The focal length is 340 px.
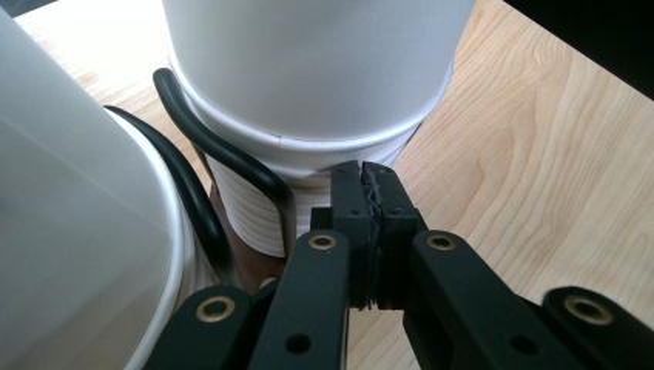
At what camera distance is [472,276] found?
6.2 centimetres

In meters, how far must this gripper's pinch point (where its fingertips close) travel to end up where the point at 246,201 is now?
0.052

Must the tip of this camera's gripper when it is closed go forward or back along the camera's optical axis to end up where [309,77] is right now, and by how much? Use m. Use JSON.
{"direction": "back", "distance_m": 0.028}

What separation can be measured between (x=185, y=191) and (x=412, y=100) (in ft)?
0.236

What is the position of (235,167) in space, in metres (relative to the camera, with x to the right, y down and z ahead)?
(-0.026, -0.005, 0.096)

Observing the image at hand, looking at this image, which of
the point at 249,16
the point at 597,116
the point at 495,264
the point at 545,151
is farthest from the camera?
the point at 597,116

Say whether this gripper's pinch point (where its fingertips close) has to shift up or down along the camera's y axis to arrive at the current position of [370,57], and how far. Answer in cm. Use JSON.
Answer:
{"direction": "up", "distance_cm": 3.3}

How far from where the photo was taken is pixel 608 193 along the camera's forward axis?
272mm

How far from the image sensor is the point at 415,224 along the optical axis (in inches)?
3.17

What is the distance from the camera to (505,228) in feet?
0.808

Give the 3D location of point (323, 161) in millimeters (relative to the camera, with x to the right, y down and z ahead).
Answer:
(-1, -7, 94)

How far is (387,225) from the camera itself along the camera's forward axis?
81 mm

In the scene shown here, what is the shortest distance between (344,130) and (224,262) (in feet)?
0.174

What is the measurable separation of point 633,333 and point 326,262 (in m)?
0.050

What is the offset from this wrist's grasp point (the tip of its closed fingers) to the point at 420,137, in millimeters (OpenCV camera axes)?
(66, -40, 160)

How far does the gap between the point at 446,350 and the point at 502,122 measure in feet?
0.887

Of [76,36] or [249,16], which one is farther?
[76,36]

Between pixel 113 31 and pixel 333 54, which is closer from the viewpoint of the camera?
pixel 333 54

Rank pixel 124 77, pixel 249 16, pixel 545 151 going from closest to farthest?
1. pixel 249 16
2. pixel 124 77
3. pixel 545 151

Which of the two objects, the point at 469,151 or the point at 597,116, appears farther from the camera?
the point at 597,116

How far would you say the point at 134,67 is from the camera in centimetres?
26.4

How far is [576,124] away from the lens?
0.300 meters

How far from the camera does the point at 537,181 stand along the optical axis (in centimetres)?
26.8

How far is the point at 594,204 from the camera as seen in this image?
0.266 metres

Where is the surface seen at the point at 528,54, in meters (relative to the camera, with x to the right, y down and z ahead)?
(0.202, -0.131, 0.333)

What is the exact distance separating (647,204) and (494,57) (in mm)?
179

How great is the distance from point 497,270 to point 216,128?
21.7 centimetres
